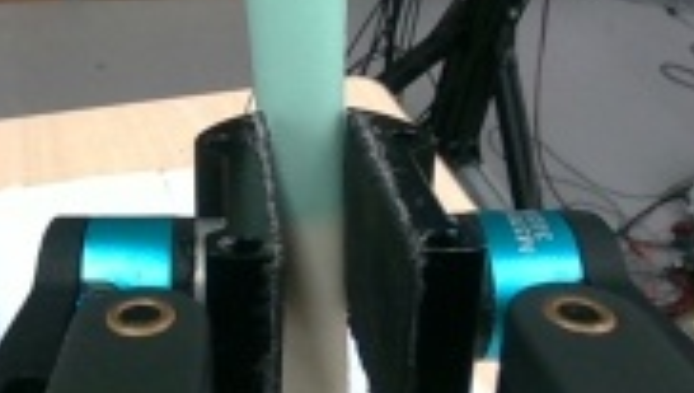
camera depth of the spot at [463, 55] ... 151 cm.
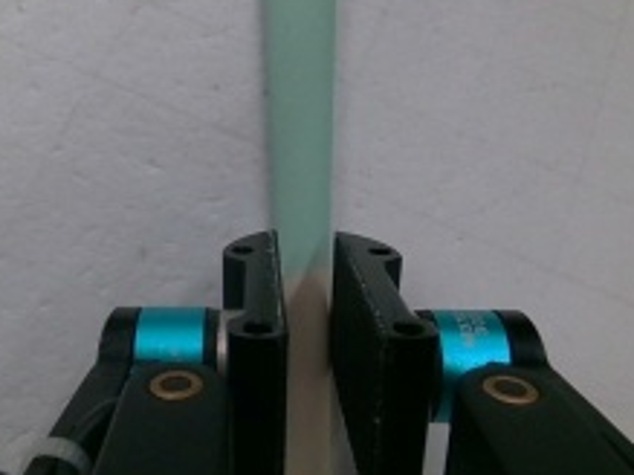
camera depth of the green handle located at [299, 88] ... 13 cm.
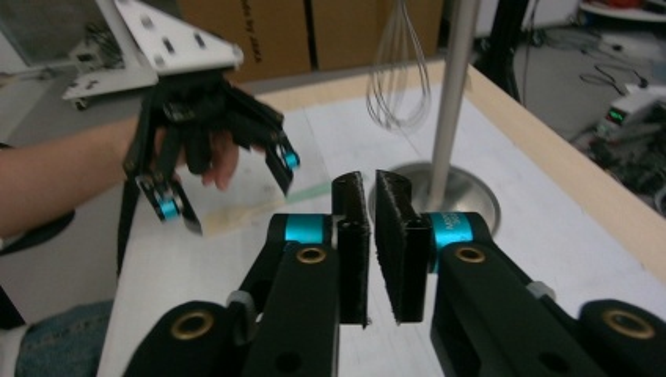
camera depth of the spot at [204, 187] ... 45 cm.
